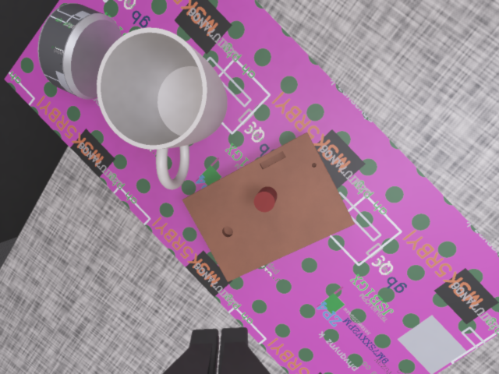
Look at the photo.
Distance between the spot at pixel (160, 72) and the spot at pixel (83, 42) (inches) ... 3 inches
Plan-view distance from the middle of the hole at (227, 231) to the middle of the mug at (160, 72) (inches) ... 6 inches
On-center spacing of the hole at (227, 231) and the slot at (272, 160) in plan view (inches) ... 4 inches
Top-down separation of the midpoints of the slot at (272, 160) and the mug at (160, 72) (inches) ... 4 inches
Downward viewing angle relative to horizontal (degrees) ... 77°
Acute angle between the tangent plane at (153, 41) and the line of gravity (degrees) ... 1°
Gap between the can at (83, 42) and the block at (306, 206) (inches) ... 6 inches
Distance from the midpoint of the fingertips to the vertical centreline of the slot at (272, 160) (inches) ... 2 inches
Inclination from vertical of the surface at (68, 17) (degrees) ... 55°
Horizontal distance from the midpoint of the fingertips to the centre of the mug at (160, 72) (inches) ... 6 inches
